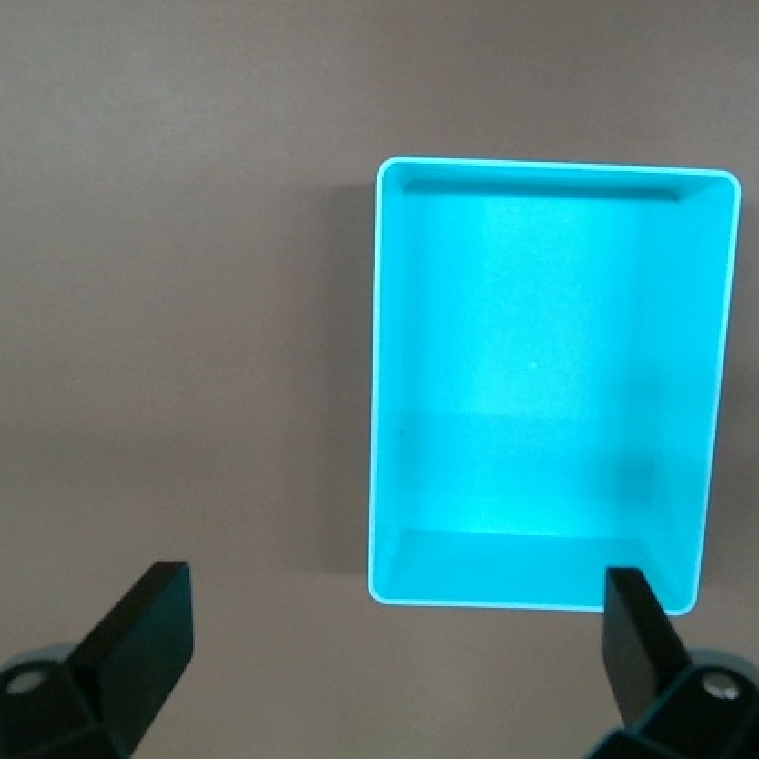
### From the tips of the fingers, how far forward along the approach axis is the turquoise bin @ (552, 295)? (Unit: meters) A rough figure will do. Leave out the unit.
0.41

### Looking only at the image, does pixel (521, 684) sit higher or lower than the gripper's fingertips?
lower

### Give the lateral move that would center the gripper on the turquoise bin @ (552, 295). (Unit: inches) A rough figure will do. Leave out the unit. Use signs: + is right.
+4

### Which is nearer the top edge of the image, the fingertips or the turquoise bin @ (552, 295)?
the turquoise bin @ (552, 295)

